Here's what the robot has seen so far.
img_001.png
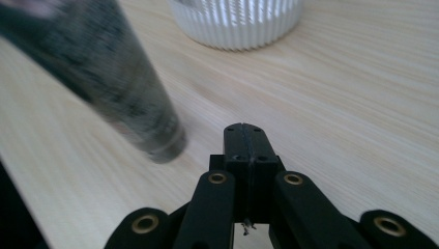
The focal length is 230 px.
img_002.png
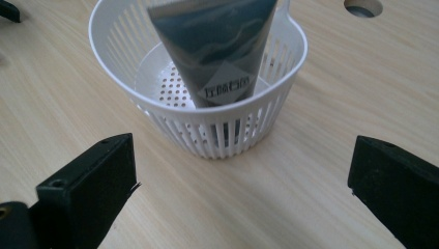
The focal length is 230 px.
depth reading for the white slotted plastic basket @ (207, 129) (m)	0.146
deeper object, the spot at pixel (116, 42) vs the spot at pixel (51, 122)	spot at pixel (51, 122)
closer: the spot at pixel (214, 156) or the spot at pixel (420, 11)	spot at pixel (214, 156)
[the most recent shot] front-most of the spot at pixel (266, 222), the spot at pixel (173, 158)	spot at pixel (266, 222)
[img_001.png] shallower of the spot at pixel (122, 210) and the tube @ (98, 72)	tube @ (98, 72)
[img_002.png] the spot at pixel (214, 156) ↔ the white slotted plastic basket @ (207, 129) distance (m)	0.065
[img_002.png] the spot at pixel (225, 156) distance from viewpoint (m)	0.211
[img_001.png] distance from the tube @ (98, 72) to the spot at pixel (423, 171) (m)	0.193
